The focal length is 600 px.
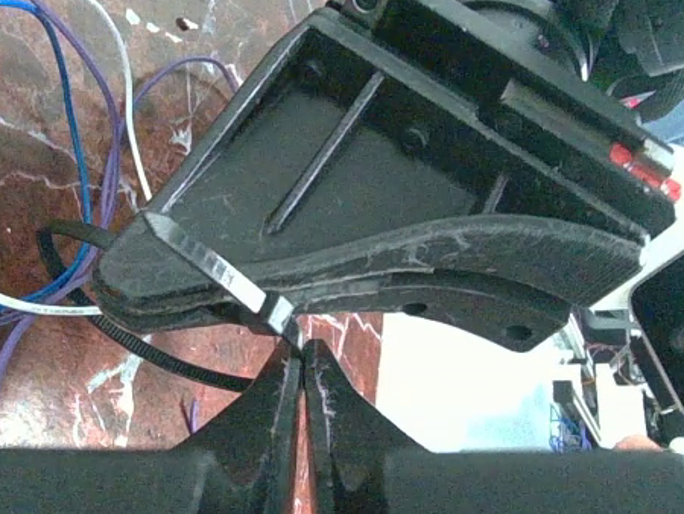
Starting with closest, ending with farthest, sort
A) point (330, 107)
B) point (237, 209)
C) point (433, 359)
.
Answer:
point (237, 209) → point (330, 107) → point (433, 359)

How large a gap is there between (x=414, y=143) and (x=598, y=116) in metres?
0.04

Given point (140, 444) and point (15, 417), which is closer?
point (15, 417)

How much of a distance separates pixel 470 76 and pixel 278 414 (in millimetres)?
100

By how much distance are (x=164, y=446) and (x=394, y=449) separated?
5.02 inches

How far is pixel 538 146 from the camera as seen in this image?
14.3 centimetres

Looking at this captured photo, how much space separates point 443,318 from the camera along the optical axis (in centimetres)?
16.6

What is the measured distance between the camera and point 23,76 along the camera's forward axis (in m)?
0.16

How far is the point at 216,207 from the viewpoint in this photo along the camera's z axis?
12.5cm

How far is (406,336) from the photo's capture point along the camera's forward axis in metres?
0.38

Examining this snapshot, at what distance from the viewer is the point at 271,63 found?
134 mm

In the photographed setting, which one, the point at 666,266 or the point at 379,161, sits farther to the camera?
the point at 666,266

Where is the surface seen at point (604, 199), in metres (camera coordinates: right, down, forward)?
(0.062, -0.013, 0.145)

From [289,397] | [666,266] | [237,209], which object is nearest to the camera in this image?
[289,397]

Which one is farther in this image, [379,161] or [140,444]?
[140,444]

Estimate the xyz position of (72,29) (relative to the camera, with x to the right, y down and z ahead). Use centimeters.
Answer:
(-8.1, -6.9, 17.5)

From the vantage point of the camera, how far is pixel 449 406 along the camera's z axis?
430 millimetres

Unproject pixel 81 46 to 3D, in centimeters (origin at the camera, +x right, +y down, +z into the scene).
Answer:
(-7.9, -6.4, 17.6)

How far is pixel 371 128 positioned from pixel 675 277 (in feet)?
0.32

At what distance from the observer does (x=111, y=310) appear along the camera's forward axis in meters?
0.11

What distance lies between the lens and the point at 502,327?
16.7cm

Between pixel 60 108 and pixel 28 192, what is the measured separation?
2.9 cm

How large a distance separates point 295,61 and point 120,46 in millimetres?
79
